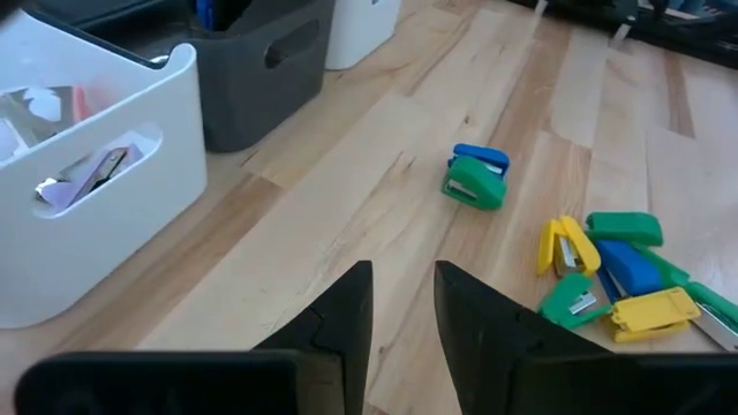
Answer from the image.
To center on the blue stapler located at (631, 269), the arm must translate right.
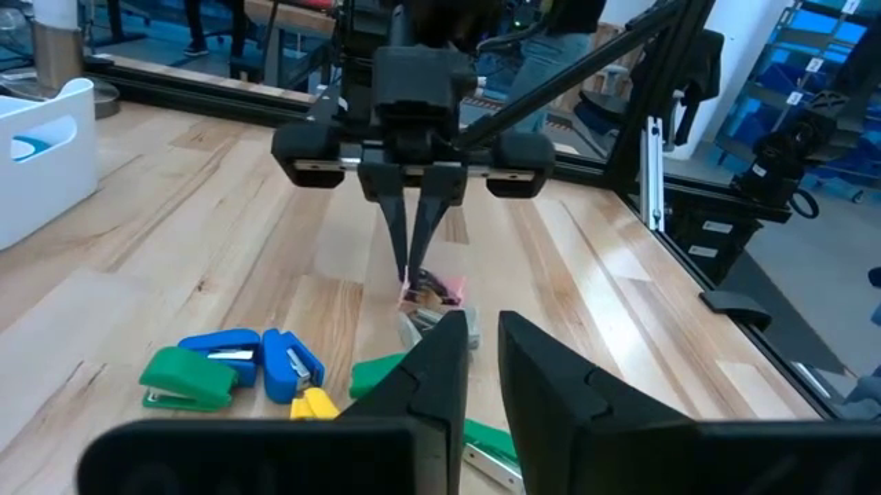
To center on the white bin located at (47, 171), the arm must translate left.
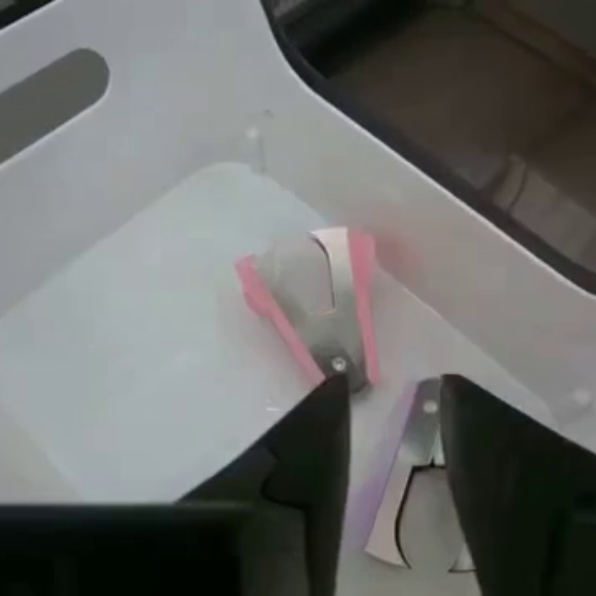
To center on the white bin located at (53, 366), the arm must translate left.
